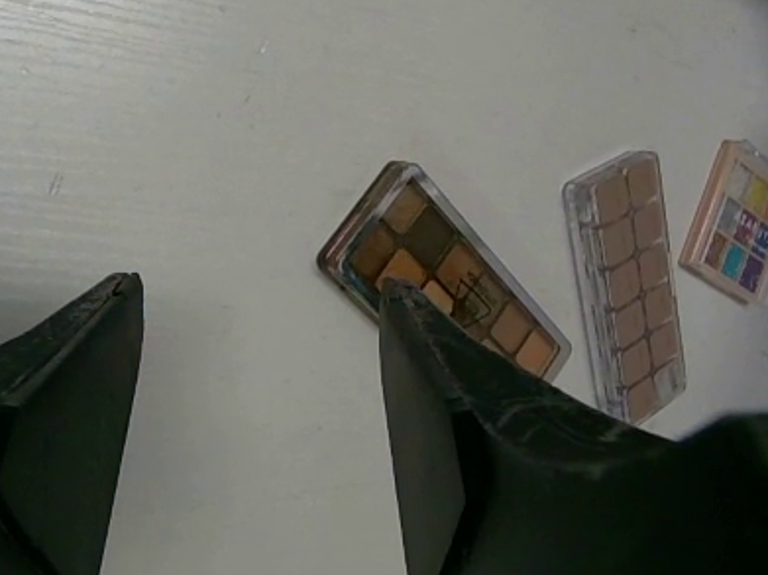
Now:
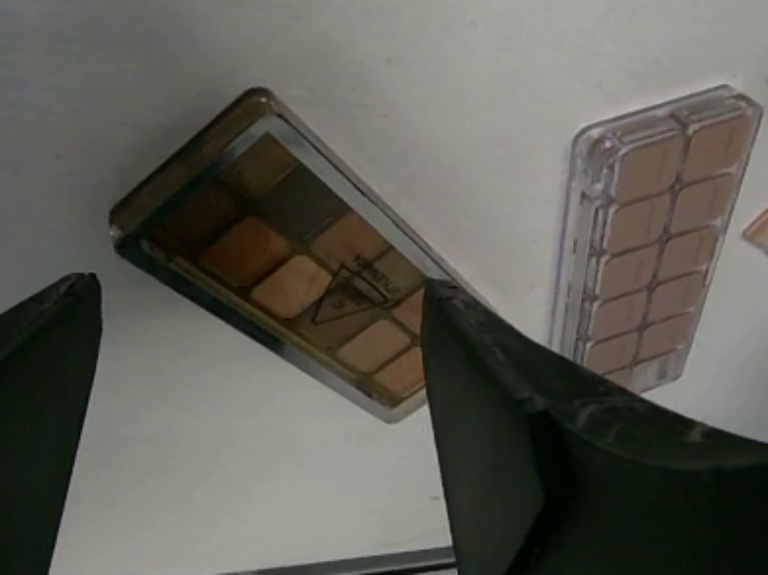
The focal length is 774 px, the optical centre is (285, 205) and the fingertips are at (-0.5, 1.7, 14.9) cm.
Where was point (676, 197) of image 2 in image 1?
[633, 221]
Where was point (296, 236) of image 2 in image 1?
[428, 264]
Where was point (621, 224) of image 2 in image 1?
[609, 242]
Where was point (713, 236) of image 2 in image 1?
[663, 252]
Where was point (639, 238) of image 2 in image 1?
[622, 254]
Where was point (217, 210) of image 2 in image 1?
[382, 245]
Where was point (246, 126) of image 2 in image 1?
[394, 180]
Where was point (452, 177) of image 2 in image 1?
[506, 219]
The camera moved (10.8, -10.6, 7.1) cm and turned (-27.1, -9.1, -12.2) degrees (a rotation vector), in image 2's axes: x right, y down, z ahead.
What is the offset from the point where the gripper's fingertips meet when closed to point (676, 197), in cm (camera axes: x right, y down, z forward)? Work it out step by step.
Match in image 1: (633, 221)
Lens distortion: small
With the camera's turn undone = (633, 221) rotated by (27.1, 9.1, 12.2) degrees = (865, -78)
Parallax in y = -78 − 197 = -275 px
Pixels from centre = -78 − 205 = -283 px
Depth = (focal length × move down − pixels from centre × move ahead) ÷ parallax = (774 × (-10.6) − (-283) × 7.1) ÷ (-275) = (-8204.4 − (-2009.3)) ÷ (-275) = -6195.1 ÷ (-275) = 22.5 cm
Right of the camera = (x − centre x) × depth ÷ focal length = (676 − 285) × 22.5 ÷ 774 = 11.4 cm
Down from the camera = (y − centre y) × depth ÷ focal length = (197 − 205) × 22.5 ÷ 774 = -0.2 cm
Offset = (right, down, depth) − fingertips = (11.4, -0.2, 22.5) − (-0.5, 1.7, 14.9) = (11.9, -1.9, 7.6) cm
Between the fingers? no
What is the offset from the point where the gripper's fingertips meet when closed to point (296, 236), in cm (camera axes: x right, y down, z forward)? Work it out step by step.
Match in image 1: (428, 264)
Lens distortion: small
With the camera's turn undone = (428, 264) rotated by (27.1, 9.1, 12.2) degrees = (601, -74)
Parallax in y = -74 − 236 = -310 px
Pixels from centre = -74 − 205 = -279 px
Depth = (focal length × move down − pixels from centre × move ahead) ÷ parallax = (774 × (-10.6) − (-279) × 7.1) ÷ (-310) = (-8204.4 − (-1980.9)) ÷ (-310) = -6223.5 ÷ (-310) = 20.1 cm
Right of the camera = (x − centre x) × depth ÷ focal length = (296 − 285) × 20.1 ÷ 774 = 0.3 cm
Down from the camera = (y − centre y) × depth ÷ focal length = (236 − 205) × 20.1 ÷ 774 = 0.8 cm
Offset = (right, down, depth) − fingertips = (0.3, 0.8, 20.1) − (-0.5, 1.7, 14.9) = (0.8, -0.9, 5.2) cm
Between the fingers? no
